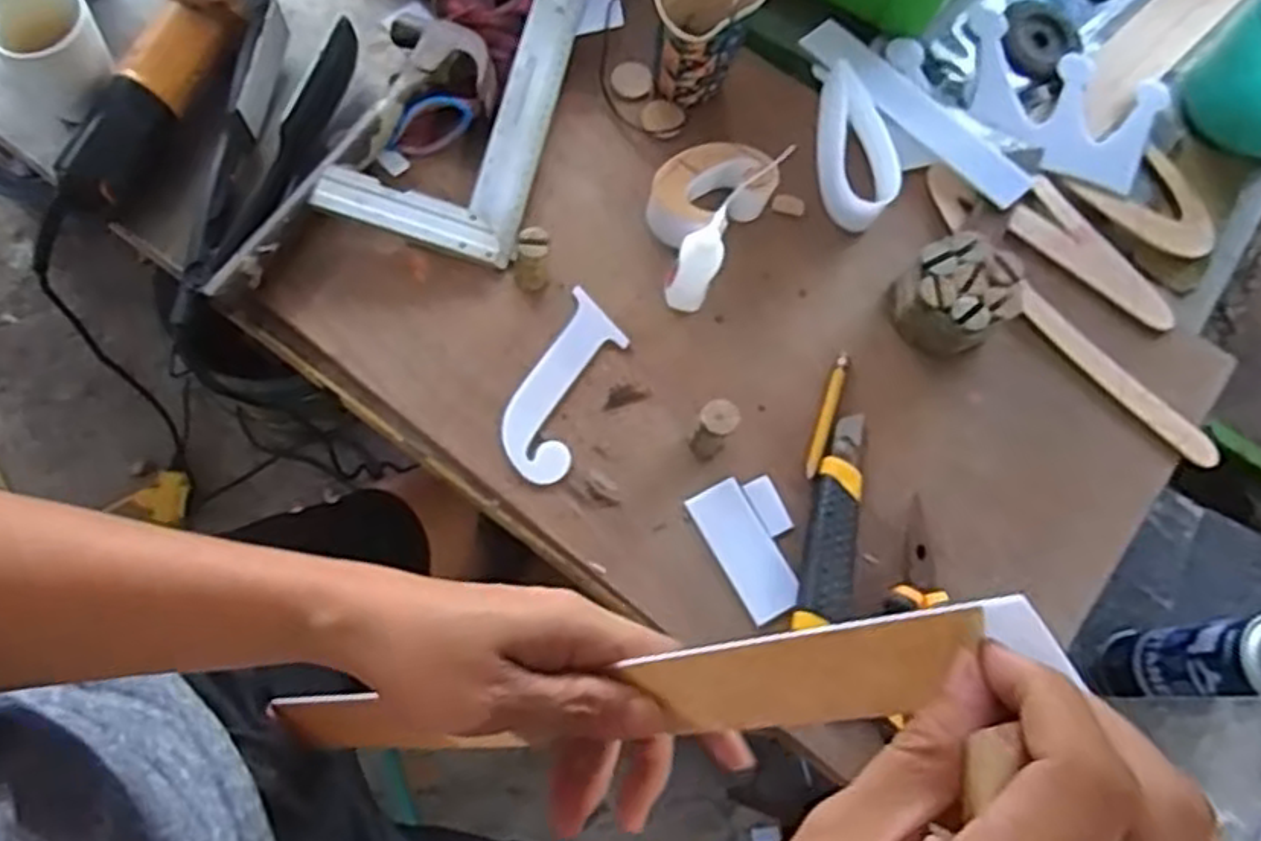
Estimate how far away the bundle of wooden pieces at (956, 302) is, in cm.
64.2
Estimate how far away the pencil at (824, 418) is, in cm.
63.3
